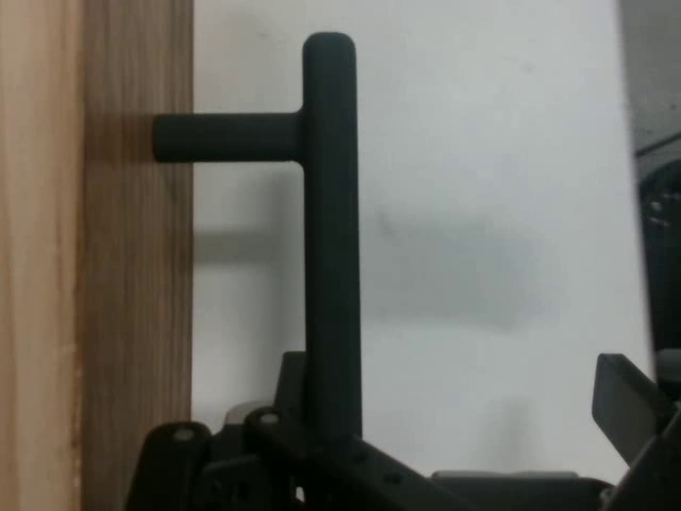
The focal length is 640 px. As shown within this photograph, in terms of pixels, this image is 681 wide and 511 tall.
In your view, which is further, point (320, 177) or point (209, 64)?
point (209, 64)

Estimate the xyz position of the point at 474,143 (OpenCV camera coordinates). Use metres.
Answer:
(0.053, -0.045, 0.257)

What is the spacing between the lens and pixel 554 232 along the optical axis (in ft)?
0.84

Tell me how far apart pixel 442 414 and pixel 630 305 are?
86mm

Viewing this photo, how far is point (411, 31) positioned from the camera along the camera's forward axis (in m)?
0.26

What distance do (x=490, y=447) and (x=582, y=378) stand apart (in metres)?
0.04

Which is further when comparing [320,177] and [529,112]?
[529,112]

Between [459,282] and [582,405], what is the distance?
0.07 metres

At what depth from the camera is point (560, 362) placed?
25.1cm

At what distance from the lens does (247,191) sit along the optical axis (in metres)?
0.26

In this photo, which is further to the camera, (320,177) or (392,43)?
(392,43)

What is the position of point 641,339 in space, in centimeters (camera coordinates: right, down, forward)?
(11.7, 3.3, 25.4)

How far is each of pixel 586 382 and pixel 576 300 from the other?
3.2 cm

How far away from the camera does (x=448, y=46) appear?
0.26 m

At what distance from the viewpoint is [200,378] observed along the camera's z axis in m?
0.25

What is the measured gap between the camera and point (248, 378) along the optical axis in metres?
0.25

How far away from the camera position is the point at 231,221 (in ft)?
0.84

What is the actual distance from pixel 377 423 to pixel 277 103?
0.435 feet

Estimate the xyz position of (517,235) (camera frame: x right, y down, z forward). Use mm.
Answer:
(69, -7, 254)

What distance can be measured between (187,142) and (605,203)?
174 mm

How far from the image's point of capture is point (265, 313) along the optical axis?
253mm
